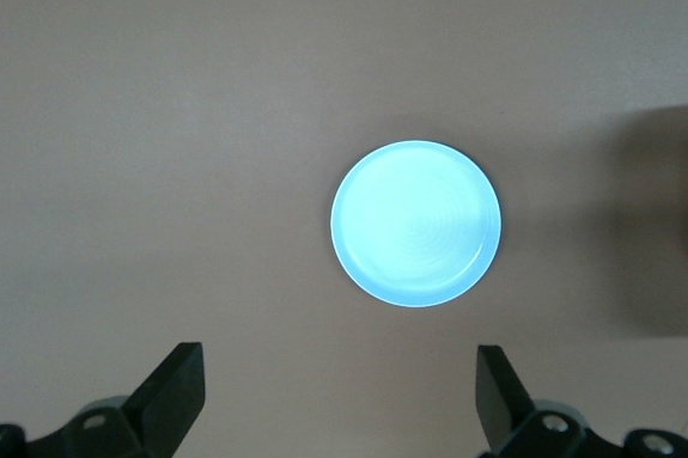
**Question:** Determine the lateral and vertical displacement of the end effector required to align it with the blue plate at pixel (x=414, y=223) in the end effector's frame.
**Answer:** 61 mm to the right, then 0 mm up

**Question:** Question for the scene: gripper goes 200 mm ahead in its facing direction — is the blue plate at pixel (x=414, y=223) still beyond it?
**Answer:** yes

